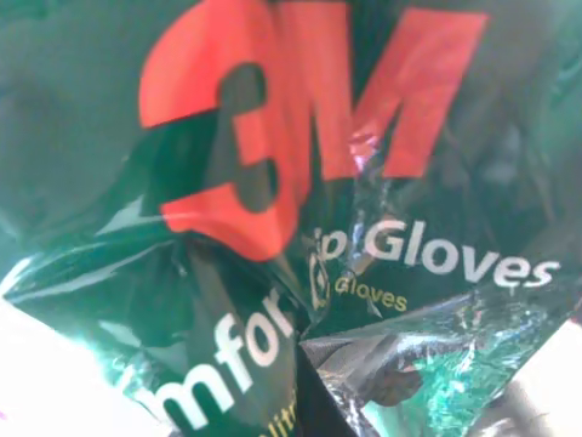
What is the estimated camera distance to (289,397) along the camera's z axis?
68 millimetres

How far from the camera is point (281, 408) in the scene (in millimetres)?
66

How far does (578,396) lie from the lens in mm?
419

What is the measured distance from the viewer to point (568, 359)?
16.69 inches

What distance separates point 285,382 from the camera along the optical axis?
0.222 feet
